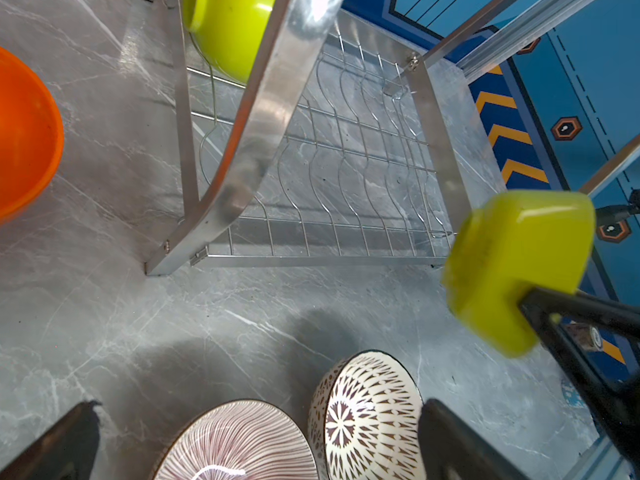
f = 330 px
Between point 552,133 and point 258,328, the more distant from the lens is point 552,133.
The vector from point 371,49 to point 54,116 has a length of 16.0 inches.
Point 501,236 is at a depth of 9.0 inches.
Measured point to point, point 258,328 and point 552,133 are 29.4 inches apart.
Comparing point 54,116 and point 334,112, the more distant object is point 334,112.
